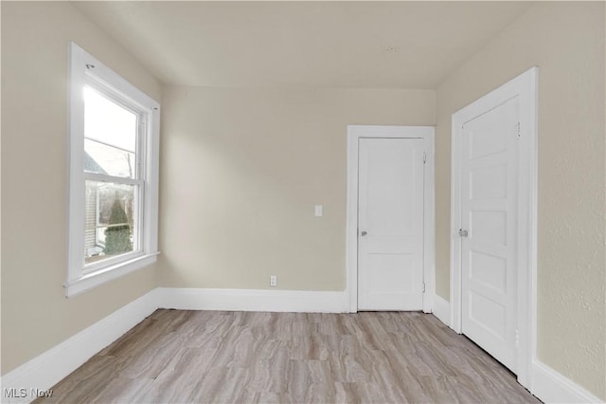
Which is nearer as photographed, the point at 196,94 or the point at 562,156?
the point at 562,156

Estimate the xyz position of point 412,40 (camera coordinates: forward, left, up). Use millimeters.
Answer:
(2318, -841, 1241)

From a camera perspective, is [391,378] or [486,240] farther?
[486,240]

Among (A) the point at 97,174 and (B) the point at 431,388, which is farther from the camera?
(A) the point at 97,174

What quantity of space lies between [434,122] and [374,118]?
67 cm

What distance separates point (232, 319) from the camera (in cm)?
306

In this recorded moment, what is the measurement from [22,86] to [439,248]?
11.6 feet

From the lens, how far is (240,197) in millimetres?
3322

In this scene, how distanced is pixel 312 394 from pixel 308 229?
1.71 metres

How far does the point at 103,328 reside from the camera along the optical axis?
93.8 inches

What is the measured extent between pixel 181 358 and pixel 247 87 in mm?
2648

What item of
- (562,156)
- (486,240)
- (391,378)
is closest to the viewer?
(562,156)

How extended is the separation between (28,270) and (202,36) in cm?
193

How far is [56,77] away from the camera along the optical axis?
1.91 metres

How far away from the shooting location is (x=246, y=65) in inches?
109

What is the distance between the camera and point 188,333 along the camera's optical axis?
2.71 metres

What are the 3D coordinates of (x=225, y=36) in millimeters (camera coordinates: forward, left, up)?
(2299, 588, 1260)

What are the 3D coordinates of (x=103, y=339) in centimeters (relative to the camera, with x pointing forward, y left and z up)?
(238, 158, -108)

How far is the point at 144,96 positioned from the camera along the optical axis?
2.92m

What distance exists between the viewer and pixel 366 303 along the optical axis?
332cm

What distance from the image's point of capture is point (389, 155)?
131 inches

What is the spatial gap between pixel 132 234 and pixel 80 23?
1.83 m

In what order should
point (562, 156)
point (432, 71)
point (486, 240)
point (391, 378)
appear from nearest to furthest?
point (562, 156) < point (391, 378) < point (486, 240) < point (432, 71)
